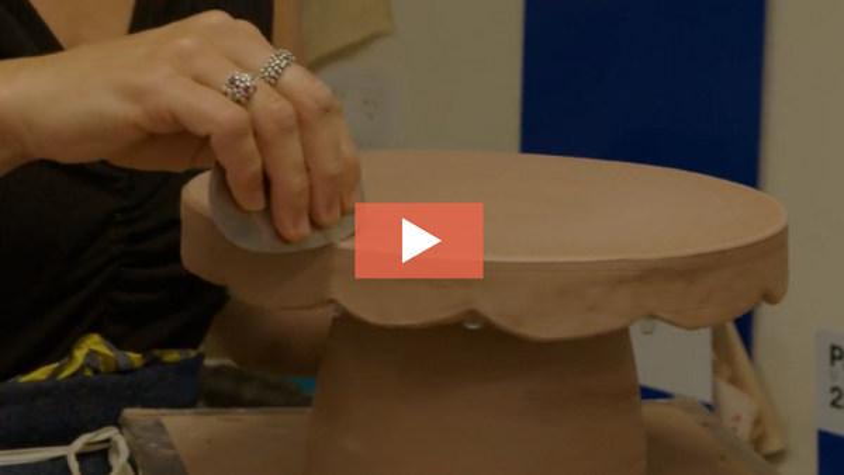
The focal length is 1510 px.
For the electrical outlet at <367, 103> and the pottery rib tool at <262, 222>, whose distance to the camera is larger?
I think the electrical outlet.
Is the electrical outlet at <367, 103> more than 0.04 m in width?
Yep
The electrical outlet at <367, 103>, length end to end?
Estimated 0.13 m.
